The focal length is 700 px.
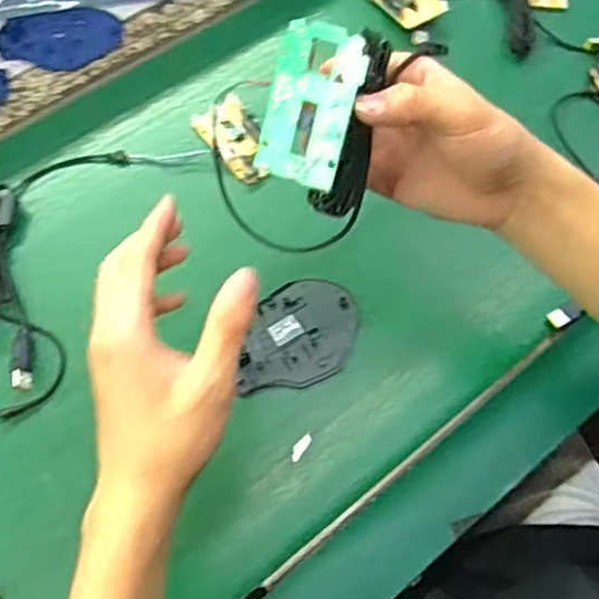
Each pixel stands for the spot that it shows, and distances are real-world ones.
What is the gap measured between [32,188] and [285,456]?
29.4 centimetres

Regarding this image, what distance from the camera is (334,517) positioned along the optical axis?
47.3 cm

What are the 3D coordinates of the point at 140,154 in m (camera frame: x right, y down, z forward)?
(-0.131, -0.121, 0.578)

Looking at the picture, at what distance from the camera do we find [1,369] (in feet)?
1.64

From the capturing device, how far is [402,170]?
399 mm

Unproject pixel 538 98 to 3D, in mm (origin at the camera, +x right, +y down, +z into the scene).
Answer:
(210, -176, 594)

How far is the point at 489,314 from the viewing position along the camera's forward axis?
523 millimetres

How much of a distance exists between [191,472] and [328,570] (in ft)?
0.50

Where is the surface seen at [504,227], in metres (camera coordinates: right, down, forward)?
(0.118, -0.042, 0.395)

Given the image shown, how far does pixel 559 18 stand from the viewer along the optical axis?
2.148 ft

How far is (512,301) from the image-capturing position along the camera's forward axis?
0.52 metres

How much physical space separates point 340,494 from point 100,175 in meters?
0.32

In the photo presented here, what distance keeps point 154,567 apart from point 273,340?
0.20 metres

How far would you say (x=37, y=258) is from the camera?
546 millimetres

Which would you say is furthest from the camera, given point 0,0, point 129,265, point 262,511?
point 0,0

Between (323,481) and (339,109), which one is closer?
(339,109)

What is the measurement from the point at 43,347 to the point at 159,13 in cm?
33.2

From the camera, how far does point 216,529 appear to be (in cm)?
47.5

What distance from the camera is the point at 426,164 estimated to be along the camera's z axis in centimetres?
39.2

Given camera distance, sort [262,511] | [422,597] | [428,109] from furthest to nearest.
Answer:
1. [422,597]
2. [262,511]
3. [428,109]

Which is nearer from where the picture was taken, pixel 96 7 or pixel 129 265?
pixel 129 265

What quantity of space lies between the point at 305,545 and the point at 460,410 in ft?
0.45

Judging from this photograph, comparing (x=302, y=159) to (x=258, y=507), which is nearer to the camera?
(x=302, y=159)
